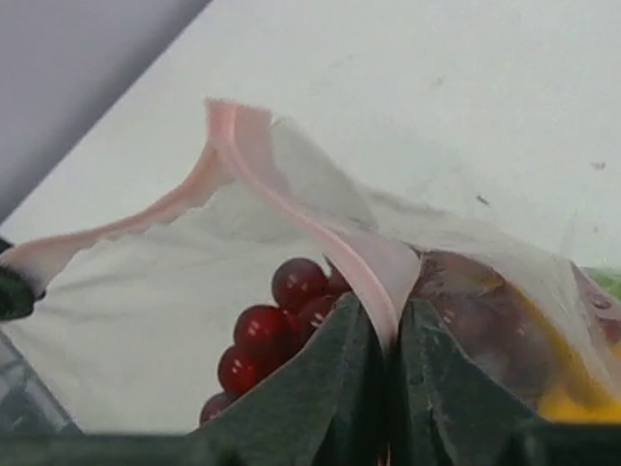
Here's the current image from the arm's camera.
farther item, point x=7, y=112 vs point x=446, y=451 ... Point x=7, y=112.
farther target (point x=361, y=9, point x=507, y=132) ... Point x=361, y=9.
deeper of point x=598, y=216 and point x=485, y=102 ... Point x=485, y=102.
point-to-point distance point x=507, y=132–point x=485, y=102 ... 1.5 inches.
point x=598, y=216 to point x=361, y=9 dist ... 12.3 inches.
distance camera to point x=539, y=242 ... 20.8 inches.
